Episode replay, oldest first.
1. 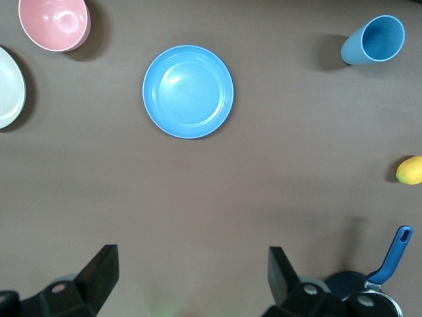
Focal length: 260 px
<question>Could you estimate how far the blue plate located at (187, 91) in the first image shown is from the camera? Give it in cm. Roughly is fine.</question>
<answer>57 centimeters</answer>
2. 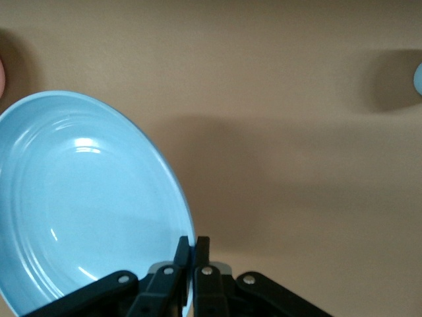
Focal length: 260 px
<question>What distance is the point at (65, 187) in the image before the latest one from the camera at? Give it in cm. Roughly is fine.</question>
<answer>62 centimeters</answer>
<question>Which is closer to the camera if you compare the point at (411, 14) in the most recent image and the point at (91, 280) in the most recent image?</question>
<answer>the point at (91, 280) in the most recent image</answer>
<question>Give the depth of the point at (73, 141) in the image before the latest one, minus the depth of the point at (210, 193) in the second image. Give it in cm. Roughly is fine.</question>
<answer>22 centimeters</answer>
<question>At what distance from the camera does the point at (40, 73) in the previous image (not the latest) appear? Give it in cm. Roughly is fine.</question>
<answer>57 centimeters</answer>
